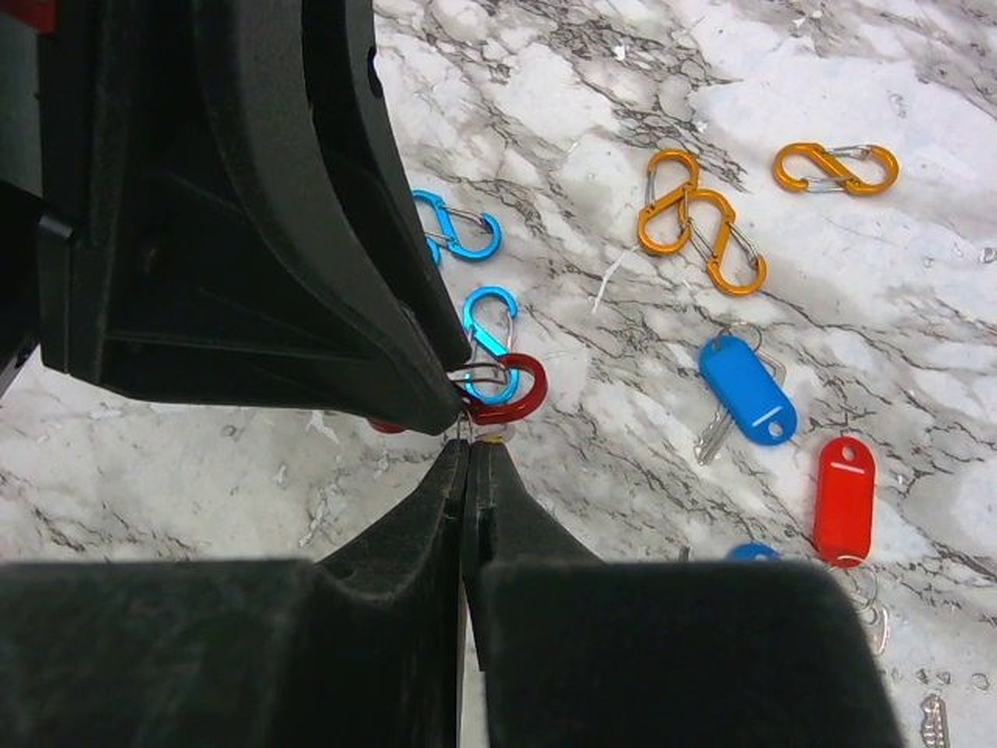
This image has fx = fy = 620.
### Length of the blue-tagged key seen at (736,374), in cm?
That's around 4.8 centimeters.

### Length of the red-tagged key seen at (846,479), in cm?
That's around 4.8 centimeters.

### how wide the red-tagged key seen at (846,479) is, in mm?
That'd be about 21 millimeters.

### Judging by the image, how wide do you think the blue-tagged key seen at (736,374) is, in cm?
I'd estimate 2.2 centimeters.

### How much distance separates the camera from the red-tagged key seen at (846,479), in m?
Estimated at 0.229 meters.

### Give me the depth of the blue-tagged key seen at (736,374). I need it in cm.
The camera is 24.2 centimeters from the blue-tagged key seen at (736,374).

